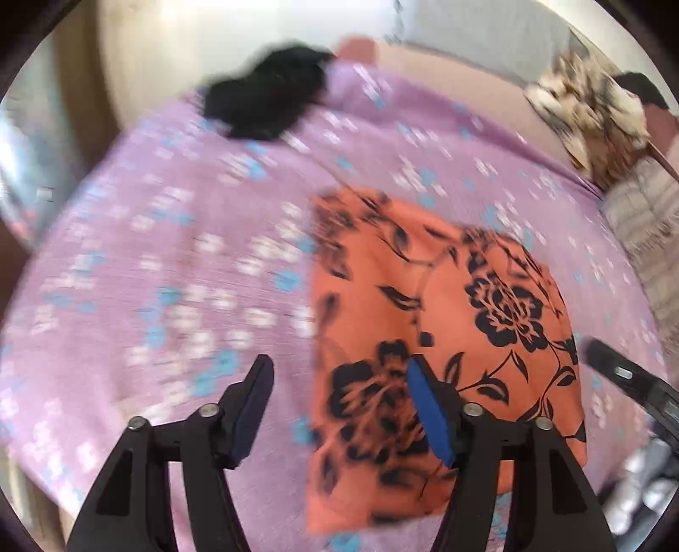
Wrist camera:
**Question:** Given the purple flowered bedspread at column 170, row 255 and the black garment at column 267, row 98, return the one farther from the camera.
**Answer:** The black garment.

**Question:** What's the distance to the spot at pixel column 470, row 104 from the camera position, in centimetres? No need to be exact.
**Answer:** About 41 centimetres.

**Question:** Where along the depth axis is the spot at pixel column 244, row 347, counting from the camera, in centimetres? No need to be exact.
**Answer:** About 20 centimetres.

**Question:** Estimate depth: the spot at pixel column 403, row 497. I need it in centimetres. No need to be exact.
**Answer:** About 10 centimetres.

